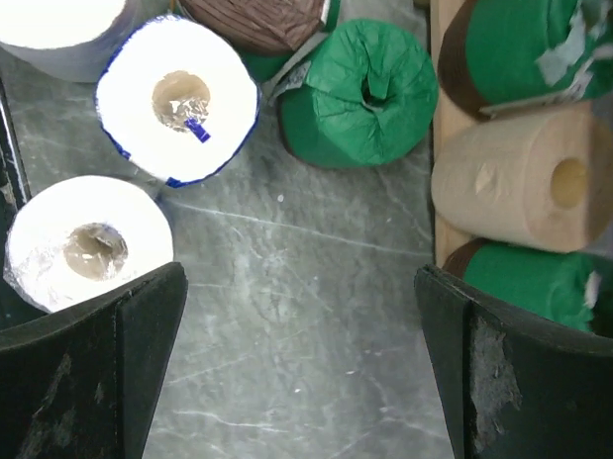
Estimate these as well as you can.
- is point <404, 60> more distant from the lens than point <407, 354>
Yes or no?
- No
- From where the camera sits, does point <405, 36> lie nearer than point <341, 389>? Yes or no?
- Yes
- Distance of point <34, 364> from camera < 20 cm? Yes or no?
- Yes
- From where this photo was taken, how far away is point <154, 97>?
- About 26.2 cm
- Estimate the camera's range to point <123, 169>.
- About 36.4 cm
